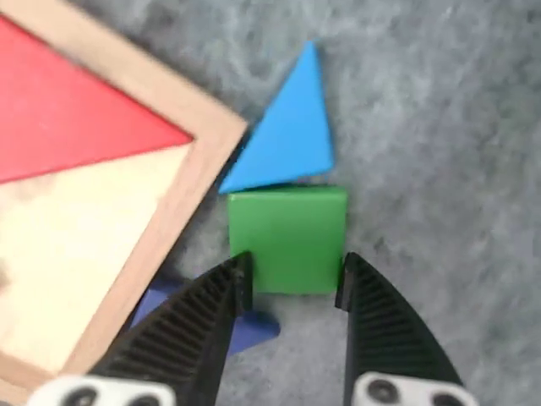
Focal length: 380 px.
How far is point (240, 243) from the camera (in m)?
0.121
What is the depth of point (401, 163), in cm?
12.1
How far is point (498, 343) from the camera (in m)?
0.148
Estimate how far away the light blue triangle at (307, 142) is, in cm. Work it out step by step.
Real size ≈ 2.4 cm
Edges: (263, 115), (333, 158)
Size in the image = √((333 - 263)² + (158 - 115)²) = 82 px
Distance = focal length · real size / size in the image = 380 · 2.4 / 82 = 11.1 cm
